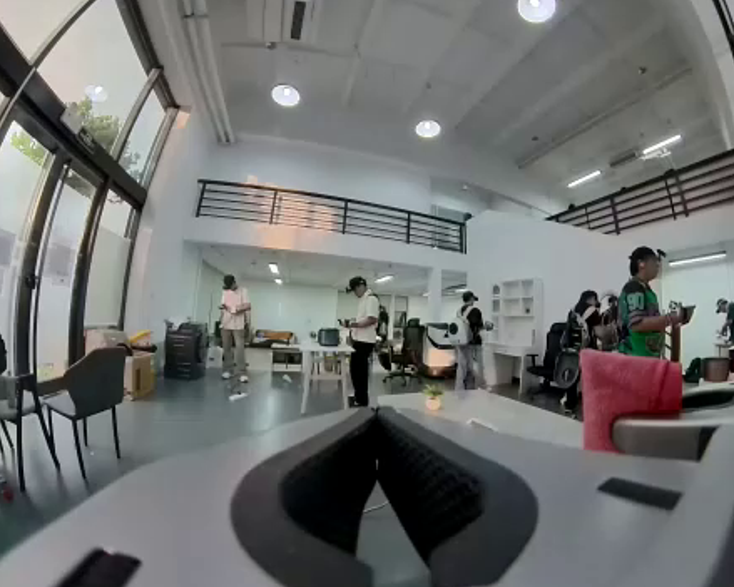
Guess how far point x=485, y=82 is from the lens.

Estimated at 3383 millimeters.

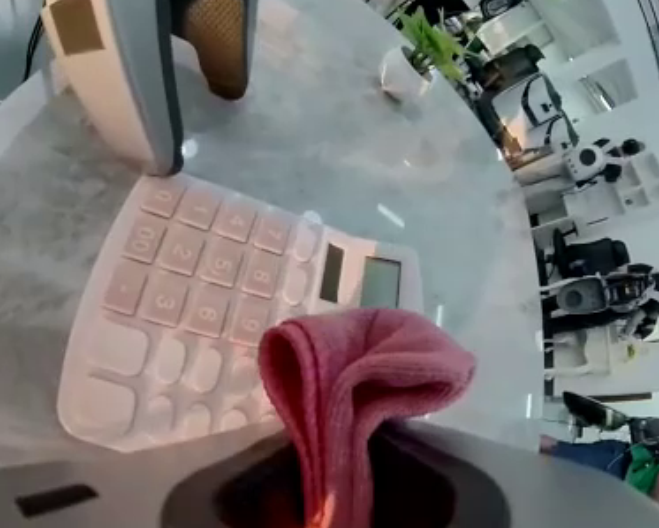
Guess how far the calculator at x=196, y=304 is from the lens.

Estimated at 102 millimeters.

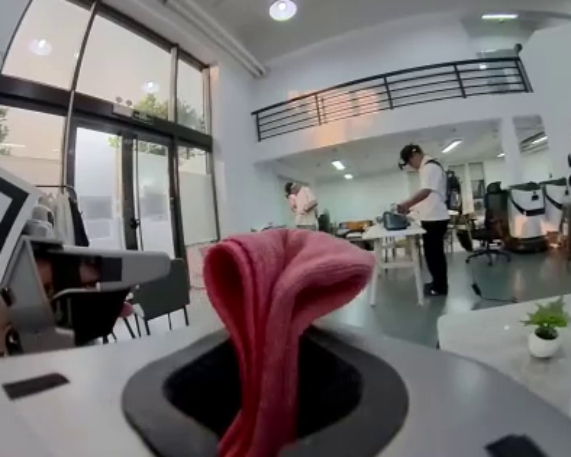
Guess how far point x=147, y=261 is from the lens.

Estimated at 156 millimeters.

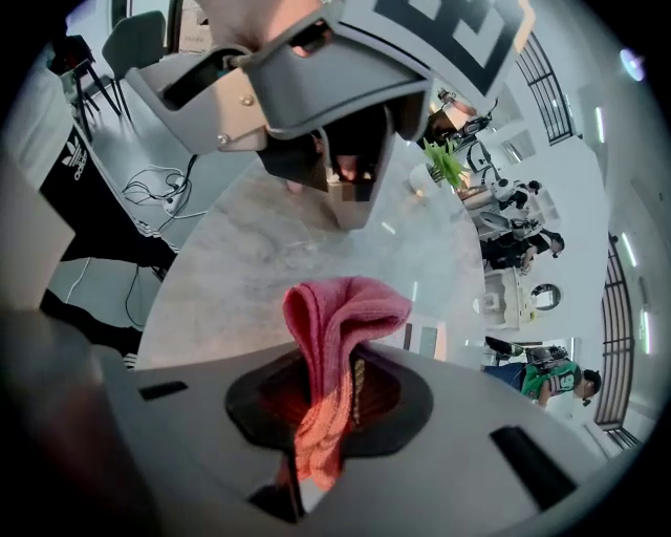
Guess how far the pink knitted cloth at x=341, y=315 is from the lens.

Estimated at 85 millimeters.

